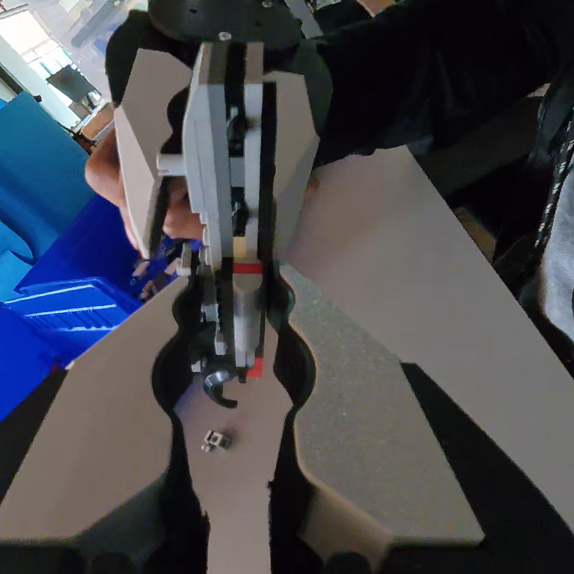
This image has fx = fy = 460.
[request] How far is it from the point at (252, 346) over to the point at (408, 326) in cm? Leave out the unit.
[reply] 17.4
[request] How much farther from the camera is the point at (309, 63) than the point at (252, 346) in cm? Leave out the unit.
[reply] 8.7
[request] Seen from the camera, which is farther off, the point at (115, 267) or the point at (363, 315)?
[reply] point at (115, 267)
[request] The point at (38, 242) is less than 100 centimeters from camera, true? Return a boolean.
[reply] true
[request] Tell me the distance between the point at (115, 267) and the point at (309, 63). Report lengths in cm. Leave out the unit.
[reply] 50.1
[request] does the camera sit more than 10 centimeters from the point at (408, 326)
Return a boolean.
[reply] true
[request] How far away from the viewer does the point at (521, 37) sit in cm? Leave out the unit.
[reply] 32.6
